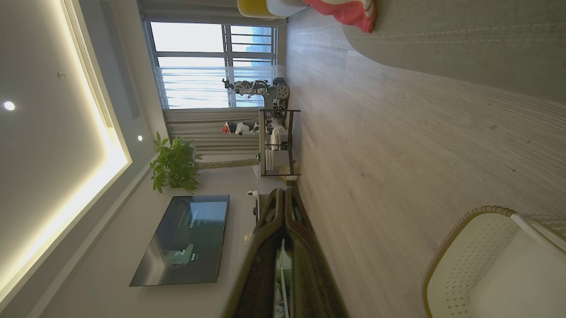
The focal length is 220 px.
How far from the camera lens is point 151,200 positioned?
10.328 ft

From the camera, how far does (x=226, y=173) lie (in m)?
3.485

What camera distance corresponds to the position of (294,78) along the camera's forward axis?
281.5cm

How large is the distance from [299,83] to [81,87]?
8.913ft

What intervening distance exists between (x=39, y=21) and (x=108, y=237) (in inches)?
96.05

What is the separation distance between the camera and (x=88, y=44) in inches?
102.73

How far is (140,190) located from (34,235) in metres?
1.313

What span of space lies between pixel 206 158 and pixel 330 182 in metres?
2.629

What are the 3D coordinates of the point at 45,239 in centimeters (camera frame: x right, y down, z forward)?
(-247.1, 84.0, 219.6)

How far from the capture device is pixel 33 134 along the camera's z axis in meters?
2.120

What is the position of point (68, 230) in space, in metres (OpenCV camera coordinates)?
(-2.334, 0.782, 2.329)

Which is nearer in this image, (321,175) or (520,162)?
(520,162)

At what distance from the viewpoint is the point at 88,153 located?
2.811 m

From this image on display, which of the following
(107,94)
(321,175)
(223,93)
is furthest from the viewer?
(223,93)

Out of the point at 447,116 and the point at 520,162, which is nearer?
the point at 520,162

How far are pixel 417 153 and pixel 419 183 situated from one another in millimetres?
96

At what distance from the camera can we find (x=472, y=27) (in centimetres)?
14.5

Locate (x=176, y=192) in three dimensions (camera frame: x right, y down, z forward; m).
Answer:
(-1.576, 0.497, 3.266)

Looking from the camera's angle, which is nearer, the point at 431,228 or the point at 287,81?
the point at 431,228

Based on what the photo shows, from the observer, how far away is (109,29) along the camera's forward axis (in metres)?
2.956

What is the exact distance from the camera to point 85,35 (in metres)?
2.543

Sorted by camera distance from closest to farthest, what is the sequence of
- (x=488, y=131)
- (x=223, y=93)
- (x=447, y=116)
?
(x=488, y=131) < (x=447, y=116) < (x=223, y=93)

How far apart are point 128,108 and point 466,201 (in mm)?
4123
